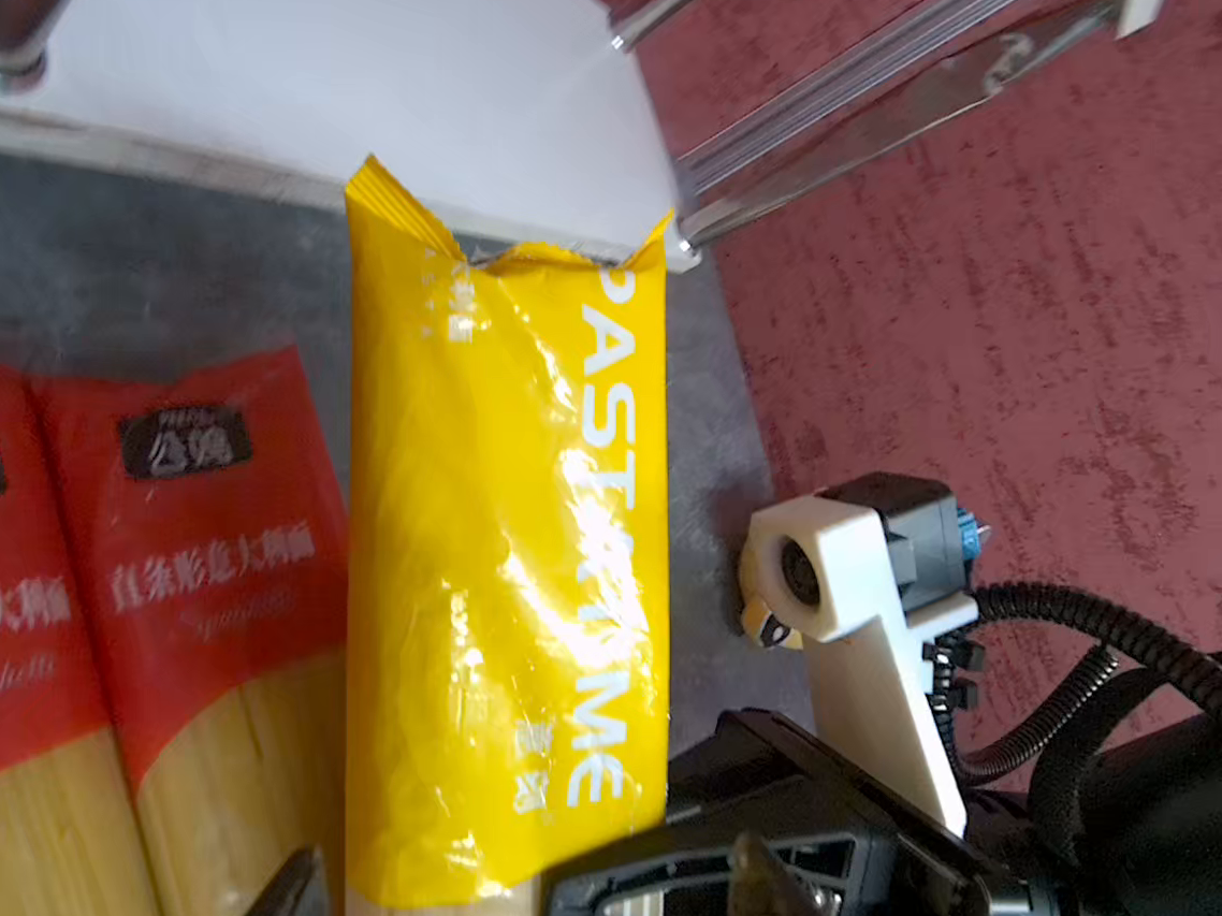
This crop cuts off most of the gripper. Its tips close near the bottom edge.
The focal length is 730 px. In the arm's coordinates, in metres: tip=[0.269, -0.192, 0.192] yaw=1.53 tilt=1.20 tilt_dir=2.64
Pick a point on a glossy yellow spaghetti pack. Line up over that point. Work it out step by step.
Glossy yellow spaghetti pack: at (511, 354)
Going straight down, the gripper lands at: (68, 909)
Offset right in the picture ≈ 0.014 m
Offset up in the picture ≈ 0.098 m
Picture right, in the arm's axes = (cos(yaw), sin(yaw)) = (cos(1.53), sin(1.53)) = (0.041, 0.999)
Picture up, in the arm's axes = (-sin(yaw), cos(yaw)) = (-0.999, 0.041)
Move = offset right × picture right + offset up × picture up = 0.014 × (0.041, 0.999) + 0.098 × (-0.999, 0.041) = (-0.097, 0.018) m
Target = tip + move = (0.269, -0.192) + (-0.097, 0.018) = (0.172, -0.174) m
Length of the move = √((-0.097)² + 0.018²) = 0.099 m
Lined up already (within 0.02 m)? 0.099 ≥ 0.02, so no
